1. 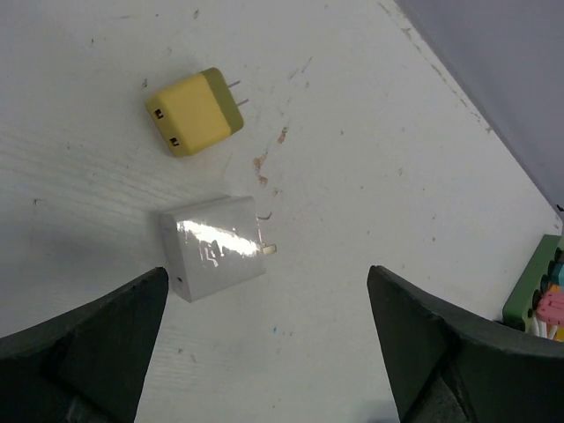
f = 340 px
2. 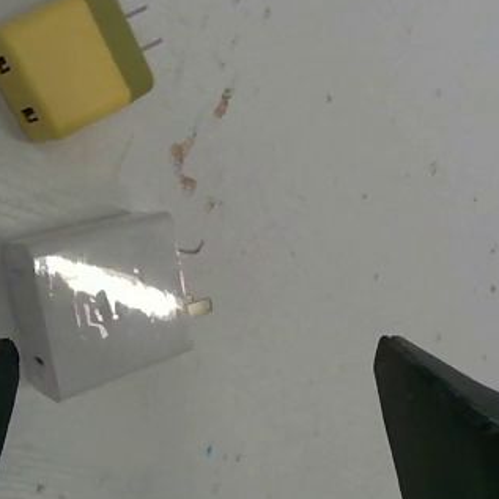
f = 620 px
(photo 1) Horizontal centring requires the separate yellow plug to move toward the right.
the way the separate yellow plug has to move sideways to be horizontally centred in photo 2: right.
